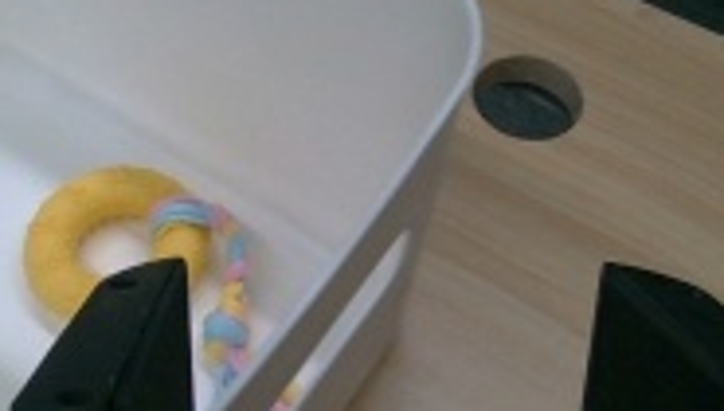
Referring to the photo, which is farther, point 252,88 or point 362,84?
point 252,88

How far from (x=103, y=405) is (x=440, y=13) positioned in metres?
0.17

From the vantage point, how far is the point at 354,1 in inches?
9.72

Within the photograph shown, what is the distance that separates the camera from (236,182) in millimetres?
349

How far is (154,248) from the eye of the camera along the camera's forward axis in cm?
31.8

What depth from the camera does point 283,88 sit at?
0.969ft

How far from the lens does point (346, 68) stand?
26.9cm

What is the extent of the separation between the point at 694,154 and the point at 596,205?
0.05 meters

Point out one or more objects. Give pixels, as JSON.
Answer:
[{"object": "pastel braided rope", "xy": [225, 299]}]

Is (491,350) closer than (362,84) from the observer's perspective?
No

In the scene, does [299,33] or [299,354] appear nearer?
[299,354]

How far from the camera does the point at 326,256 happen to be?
1.111 feet

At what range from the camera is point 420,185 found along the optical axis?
20.2 centimetres

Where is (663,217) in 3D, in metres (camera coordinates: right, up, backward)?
(0.124, -0.006, -0.361)

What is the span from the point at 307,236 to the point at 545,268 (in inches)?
3.79

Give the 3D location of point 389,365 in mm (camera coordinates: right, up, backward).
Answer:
(10, -60, -316)

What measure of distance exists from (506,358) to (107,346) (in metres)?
0.26

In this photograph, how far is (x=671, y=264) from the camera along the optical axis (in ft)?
1.14
